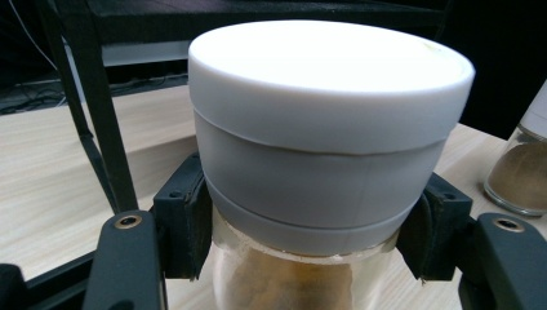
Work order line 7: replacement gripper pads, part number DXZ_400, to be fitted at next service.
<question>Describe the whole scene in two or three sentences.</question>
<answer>A close-up view shows a white-lidded container with brownish contents between two dark gripper fingers. A second container is partly visible at the right edge, on a pale wood-grain surface. Behind them are a black frame and a dark background with some cables at the upper left.</answer>
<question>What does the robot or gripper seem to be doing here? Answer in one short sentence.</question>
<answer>It seems to be gripping a jar by the sides near its lid.</answer>
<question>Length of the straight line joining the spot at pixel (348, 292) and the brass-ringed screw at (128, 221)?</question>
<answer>around 58 mm</answer>
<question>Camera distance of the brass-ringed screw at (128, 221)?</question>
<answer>around 67 mm</answer>
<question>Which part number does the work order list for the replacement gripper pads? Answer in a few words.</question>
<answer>Part number DXZ_400.</answer>
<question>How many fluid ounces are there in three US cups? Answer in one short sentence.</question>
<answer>Three US cups hold 24 US fluid ounces.</answer>
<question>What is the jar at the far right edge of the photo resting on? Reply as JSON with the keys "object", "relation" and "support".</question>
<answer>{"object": "jar at the right edge", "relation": "on", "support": "light wood-look surface"}</answer>
